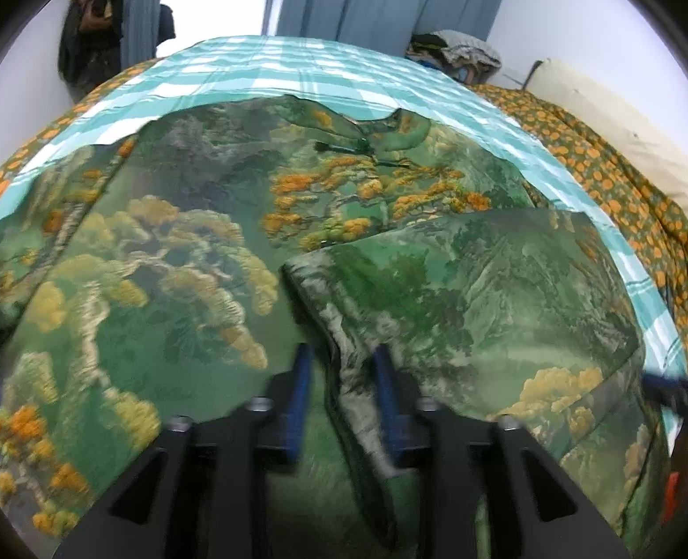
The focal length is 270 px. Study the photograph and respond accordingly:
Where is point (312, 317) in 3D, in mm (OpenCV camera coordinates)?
(-13, 15, 109)

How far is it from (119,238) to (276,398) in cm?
10.6

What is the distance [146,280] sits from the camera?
0.300 ft

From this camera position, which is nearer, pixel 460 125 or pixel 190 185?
pixel 190 185

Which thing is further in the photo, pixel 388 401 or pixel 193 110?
pixel 193 110

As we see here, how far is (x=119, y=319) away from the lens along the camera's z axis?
0.259 feet

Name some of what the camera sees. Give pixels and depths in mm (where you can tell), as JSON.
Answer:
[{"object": "orange-patterned blanket", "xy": [615, 190]}, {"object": "teal checked bedsheet", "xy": [272, 67], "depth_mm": 437}, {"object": "large green garment", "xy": [175, 266], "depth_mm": 100}]

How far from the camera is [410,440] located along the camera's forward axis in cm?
6.4

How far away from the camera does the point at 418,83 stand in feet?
2.171

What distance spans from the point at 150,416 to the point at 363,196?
0.154m

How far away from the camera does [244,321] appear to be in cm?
9.7

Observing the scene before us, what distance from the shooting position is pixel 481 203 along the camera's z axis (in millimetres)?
185

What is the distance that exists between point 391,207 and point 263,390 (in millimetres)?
124

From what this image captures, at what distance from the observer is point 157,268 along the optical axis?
96 mm

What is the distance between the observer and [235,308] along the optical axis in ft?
0.324

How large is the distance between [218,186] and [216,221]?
0.096 ft

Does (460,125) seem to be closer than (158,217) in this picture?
No

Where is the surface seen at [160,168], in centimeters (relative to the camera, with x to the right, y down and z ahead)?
(-11.4, -7.1, 13.2)
